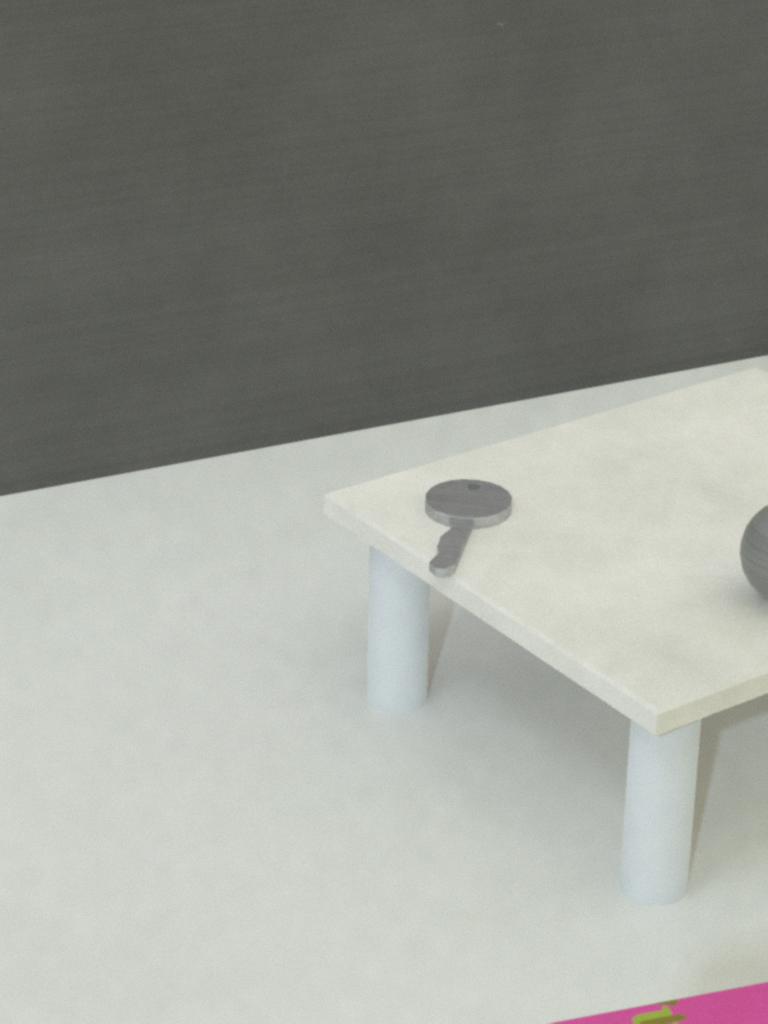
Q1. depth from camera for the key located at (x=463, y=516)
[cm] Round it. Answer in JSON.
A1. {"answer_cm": 74}

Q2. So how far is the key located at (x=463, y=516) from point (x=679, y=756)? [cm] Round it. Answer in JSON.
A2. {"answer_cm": 11}

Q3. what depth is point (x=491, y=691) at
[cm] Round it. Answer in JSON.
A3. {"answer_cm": 79}

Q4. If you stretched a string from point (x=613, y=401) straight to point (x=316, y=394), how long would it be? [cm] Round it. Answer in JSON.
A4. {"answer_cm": 12}

